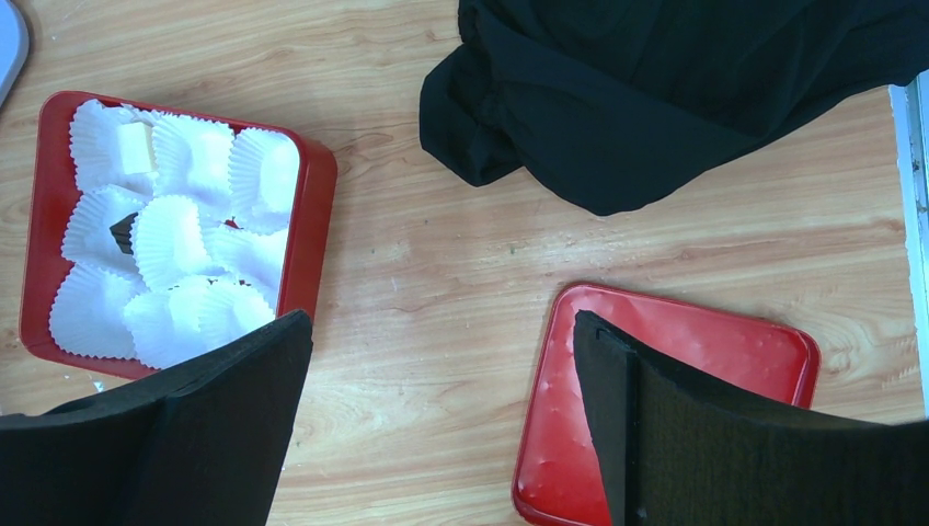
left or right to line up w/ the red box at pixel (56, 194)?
To center on the red box at pixel (56, 194), the arm must translate left.
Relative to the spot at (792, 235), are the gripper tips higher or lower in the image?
The gripper tips are lower in the image.
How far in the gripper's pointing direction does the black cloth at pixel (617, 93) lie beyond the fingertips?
In the pointing direction, the distance still to close between the jaws and the black cloth at pixel (617, 93) is 15.4 centimeters.
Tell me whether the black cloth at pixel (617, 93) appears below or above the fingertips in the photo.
The black cloth at pixel (617, 93) appears above the fingertips in the photo.
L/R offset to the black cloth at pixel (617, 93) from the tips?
The TCP must translate sideways to align with the black cloth at pixel (617, 93), by 9.1 centimeters to the right.
